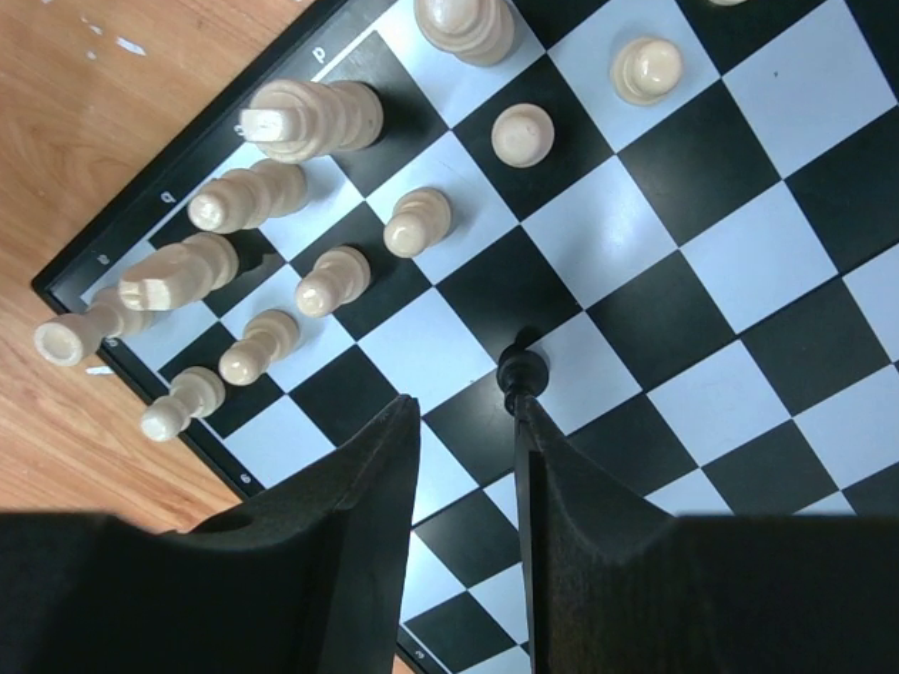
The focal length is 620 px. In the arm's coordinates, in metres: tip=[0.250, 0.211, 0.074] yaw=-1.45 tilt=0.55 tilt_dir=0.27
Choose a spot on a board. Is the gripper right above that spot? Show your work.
Board: pixel (787, 254)
Where the gripper would land: (482, 350)
Error right in the image ≈ 0.084 m
Error up in the image ≈ 0.032 m
Image right, in the arm's axes = (cos(yaw), sin(yaw)) = (cos(-1.45), sin(-1.45)) = (0.121, -0.993)
Image up, in the arm's axes = (-sin(yaw), cos(yaw)) = (0.993, 0.121)
Move = error right × image right + error up × image up = 0.084 × (0.121, -0.993) + 0.032 × (0.993, 0.121) = (0.042, -0.080) m
New position = tip + move = (0.250, 0.211) + (0.042, -0.080) = (0.292, 0.131) m
Length of the move = √(0.042² + (-0.080)²) = 0.090 m
Lined up (within 0.02 m)? 0.090 ≥ 0.02, so no
